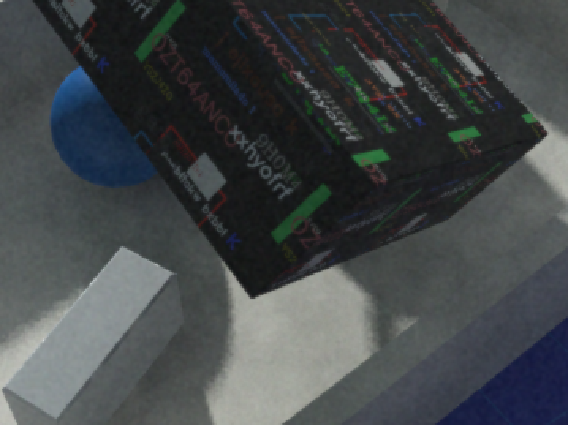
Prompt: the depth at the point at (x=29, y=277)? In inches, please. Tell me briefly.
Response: About 20.2 inches from the camera.

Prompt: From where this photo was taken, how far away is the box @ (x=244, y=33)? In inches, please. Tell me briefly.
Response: Around 12.7 inches.

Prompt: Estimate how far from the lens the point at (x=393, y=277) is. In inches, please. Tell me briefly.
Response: 20.1 inches.

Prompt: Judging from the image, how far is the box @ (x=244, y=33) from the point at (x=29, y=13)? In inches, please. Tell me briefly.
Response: About 10.4 inches, straight-line.

